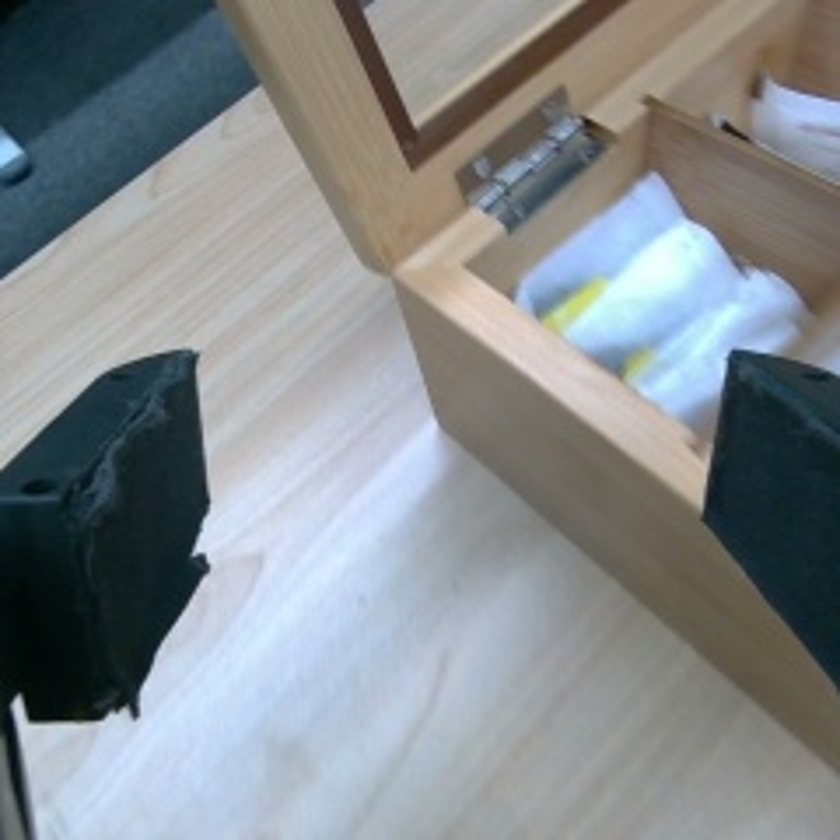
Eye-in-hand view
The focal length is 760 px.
Q1. In the actual world, the metal hinge located at (516, 173) is how far from the box located at (621, 71), in inches? Number only.
A1. 1.6

Q2. In the real world, how wide is the metal hinge, in inches? Number only.
A2. 0.7

Q3. Which one is deeper in the image, the box or the lid?
A3. box

